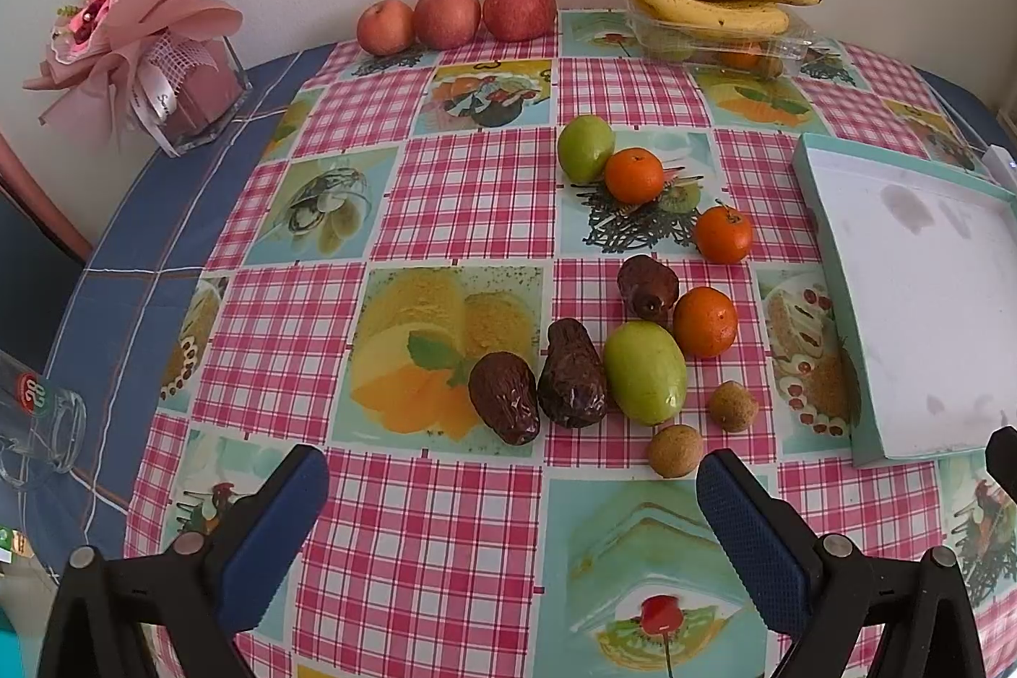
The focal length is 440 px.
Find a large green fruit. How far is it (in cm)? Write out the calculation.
Position in the image: (643, 359)
Edge pixels: (633, 321), (660, 422)
Apparent span = sqrt((660 - 633)^2 + (422 - 321)^2) = 105 px
Actual span: about 4.8 cm
Distance from the camera = focal length * actual span / apparent span = 440 * 4.8 / 105 = 20.1 cm
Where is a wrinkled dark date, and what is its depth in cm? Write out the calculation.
Position in the image: (503, 385)
Edge pixels: (498, 352), (508, 443)
Apparent span = sqrt((508 - 498)^2 + (443 - 352)^2) = 92 px
Actual span: about 4.3 cm
Distance from the camera = focal length * actual span / apparent span = 440 * 4.3 / 92 = 20.6 cm
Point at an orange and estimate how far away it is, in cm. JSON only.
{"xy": [703, 313], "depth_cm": 20.5}
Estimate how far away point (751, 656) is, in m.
0.142
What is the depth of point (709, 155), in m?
0.289
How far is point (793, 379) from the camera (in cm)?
20.8
